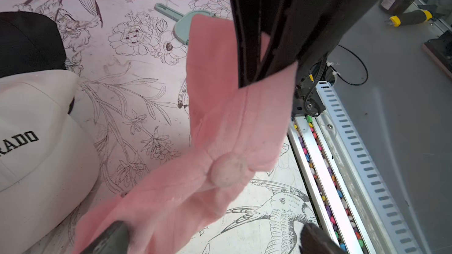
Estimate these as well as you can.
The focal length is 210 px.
do i go right to grab the cream baseball cap?
Answer:
no
How far in the gripper's pointing direction does the cream baseball cap lie beyond the fingertips? Spell it out.
Answer:
one hundred fifty-one millimetres
